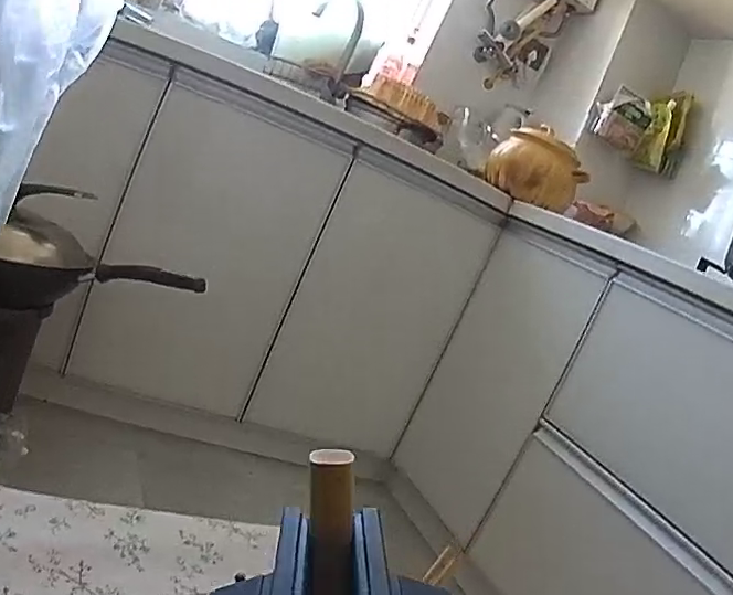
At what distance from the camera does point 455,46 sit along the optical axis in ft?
6.44

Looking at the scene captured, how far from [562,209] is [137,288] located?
0.94 metres

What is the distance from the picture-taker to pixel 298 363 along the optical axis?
1483 mm

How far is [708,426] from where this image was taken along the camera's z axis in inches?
37.30

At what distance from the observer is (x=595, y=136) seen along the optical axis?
1844 millimetres

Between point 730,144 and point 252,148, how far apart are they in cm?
129.9

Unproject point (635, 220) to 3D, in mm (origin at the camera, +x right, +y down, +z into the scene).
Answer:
(794, -240, 1904)

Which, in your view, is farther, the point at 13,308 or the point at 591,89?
the point at 591,89

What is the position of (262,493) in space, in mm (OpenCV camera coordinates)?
(-219, 412, 1383)

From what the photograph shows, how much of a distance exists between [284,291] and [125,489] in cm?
51.7

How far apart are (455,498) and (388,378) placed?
0.33 meters

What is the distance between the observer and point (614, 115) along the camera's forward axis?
5.811ft

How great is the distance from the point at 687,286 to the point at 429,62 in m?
1.18

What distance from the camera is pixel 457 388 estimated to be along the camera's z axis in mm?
1522

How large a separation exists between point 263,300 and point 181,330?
180 millimetres

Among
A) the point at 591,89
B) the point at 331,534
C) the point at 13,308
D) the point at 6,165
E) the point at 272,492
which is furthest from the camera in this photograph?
the point at 591,89

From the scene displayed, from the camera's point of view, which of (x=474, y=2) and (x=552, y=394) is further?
(x=474, y=2)

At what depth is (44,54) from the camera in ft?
0.97

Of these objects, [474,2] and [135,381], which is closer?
[135,381]

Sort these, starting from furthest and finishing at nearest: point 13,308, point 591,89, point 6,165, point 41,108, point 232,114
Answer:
point 591,89 > point 232,114 > point 13,308 > point 41,108 > point 6,165

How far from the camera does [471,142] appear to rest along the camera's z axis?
1.84 metres

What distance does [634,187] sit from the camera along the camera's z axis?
193.6 cm

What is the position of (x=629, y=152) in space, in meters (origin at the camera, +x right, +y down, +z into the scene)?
(0.760, -0.429, 1.845)
